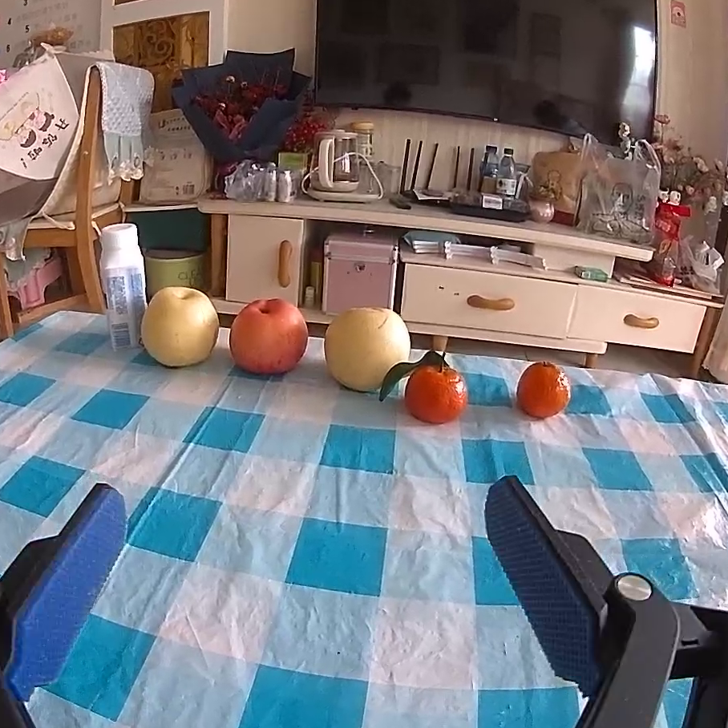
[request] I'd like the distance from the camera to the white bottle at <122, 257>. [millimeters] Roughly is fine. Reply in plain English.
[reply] The depth of the white bottle at <122, 257> is 481 millimetres.
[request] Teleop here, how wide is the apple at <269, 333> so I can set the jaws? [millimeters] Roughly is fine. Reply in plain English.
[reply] Edge to edge, the apple at <269, 333> spans 76 millimetres.
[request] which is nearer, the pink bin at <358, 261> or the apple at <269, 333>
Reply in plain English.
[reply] Of the pink bin at <358, 261> and the apple at <269, 333>, the camera is closer to the apple.
